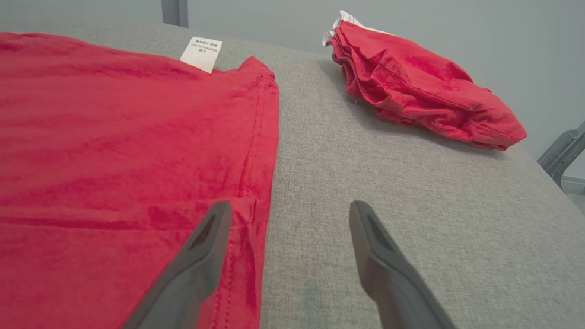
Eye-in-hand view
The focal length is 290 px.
Input: Please determine how far apart pixel column 385, row 7 and pixel column 452, row 163 are.
A) 24.0 centimetres B) 47.3 centimetres
Output: B
Input: For this photo, is pixel column 480, row 158 or pixel column 523, row 22 closer to the camera?
A) pixel column 523, row 22 B) pixel column 480, row 158
Output: B
Input: How far away from the viewer does pixel column 385, row 7 sit?
A) 59.4 centimetres B) 234.4 centimetres C) 118.0 centimetres D) 465.7 centimetres
Output: A
Input: camera to pixel column 438, row 203 distance pls
A) 19.5 centimetres B) 30.6 centimetres C) 48.1 centimetres D) 75.6 centimetres
Output: A
